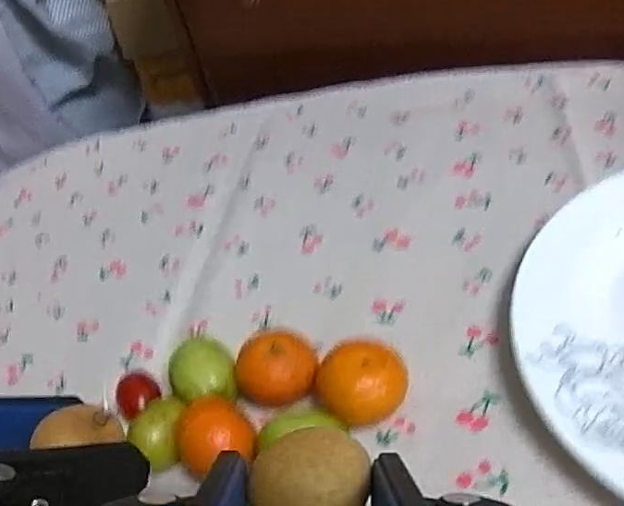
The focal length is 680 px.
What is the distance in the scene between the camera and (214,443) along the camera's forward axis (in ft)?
0.747

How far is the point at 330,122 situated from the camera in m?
0.418

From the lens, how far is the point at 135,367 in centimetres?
30.0

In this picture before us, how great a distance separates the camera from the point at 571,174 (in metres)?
0.330

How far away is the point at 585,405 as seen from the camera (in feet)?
0.706

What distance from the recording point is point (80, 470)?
0.157 m

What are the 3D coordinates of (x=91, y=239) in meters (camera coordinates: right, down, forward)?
(-0.129, -0.009, 0.392)

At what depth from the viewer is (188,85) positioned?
679 millimetres

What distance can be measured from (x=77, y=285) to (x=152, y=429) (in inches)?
5.61

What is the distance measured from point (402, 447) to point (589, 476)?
0.068 m

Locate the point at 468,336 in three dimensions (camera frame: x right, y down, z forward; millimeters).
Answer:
(62, 33, 269)

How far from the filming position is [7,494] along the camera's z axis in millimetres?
132

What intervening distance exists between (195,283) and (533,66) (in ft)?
0.871

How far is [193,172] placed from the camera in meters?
0.415

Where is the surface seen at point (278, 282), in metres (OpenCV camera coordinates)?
(-0.016, 0.014, 0.321)

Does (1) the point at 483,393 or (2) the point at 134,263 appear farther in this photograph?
(2) the point at 134,263

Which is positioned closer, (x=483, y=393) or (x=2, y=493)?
(x=2, y=493)

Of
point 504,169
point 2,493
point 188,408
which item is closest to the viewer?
point 2,493

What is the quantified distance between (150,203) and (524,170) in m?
0.216

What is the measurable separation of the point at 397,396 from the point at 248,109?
0.275 metres

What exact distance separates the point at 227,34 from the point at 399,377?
33.1 cm

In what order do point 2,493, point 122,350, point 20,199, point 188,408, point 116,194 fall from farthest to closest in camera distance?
point 20,199
point 116,194
point 122,350
point 188,408
point 2,493

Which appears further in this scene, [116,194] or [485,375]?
[116,194]
